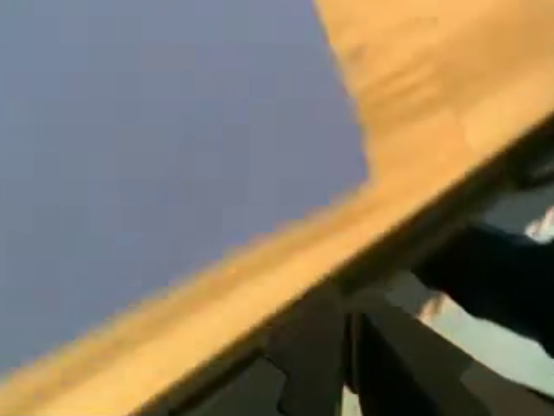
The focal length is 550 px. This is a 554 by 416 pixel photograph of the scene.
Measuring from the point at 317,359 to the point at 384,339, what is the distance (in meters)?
0.01

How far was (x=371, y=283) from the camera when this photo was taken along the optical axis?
0.746 ft

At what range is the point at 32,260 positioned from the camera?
0.613 ft

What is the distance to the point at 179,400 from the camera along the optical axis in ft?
0.70

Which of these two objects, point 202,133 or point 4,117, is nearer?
point 4,117

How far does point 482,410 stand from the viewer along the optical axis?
5.9cm

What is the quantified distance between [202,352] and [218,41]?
0.12 metres

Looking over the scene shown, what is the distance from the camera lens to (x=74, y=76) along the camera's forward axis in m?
0.18

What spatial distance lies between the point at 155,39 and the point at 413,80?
0.335ft

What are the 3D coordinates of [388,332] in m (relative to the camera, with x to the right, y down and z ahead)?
(0.017, 0.019, 0.082)

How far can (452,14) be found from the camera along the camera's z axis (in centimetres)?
21.9

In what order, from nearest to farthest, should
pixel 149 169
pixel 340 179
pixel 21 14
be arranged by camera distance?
pixel 21 14, pixel 149 169, pixel 340 179

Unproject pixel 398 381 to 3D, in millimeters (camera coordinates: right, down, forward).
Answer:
(16, 23, 73)

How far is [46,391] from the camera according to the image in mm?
199

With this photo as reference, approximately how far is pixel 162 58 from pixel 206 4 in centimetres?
2.4

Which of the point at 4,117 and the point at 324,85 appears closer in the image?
the point at 4,117

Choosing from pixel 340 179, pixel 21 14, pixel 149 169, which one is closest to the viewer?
pixel 21 14

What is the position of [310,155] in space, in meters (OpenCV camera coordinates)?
(0.013, -0.020, 0.213)

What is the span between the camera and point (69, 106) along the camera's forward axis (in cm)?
18.0

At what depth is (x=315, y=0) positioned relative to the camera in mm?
200

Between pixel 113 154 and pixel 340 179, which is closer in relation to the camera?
pixel 113 154

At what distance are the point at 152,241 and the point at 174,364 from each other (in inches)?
2.04

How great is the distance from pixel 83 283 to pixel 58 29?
0.283 feet
